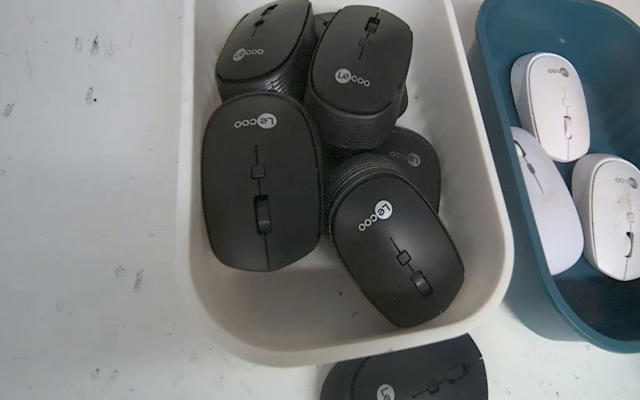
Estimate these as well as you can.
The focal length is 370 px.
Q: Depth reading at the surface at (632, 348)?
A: Depth: 16.4 cm.
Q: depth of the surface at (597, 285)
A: About 24.1 cm from the camera.
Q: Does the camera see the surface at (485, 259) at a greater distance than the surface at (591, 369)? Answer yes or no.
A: no
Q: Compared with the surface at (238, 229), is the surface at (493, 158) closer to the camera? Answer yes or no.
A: no
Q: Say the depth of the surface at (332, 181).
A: About 20.9 cm.
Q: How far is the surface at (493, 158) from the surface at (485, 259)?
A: ~6.3 cm
